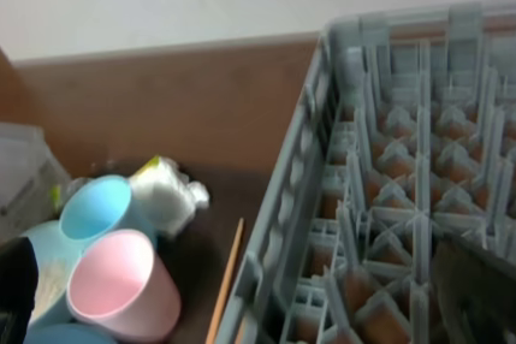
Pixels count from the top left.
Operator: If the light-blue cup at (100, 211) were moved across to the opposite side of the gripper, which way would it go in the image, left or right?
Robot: Right.
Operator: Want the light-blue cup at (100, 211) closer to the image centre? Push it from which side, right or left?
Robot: Left.
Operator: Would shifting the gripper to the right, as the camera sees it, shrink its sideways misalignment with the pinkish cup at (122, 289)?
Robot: No.
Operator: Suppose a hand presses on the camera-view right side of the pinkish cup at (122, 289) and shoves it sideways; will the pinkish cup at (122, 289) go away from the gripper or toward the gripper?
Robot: Away from the gripper.
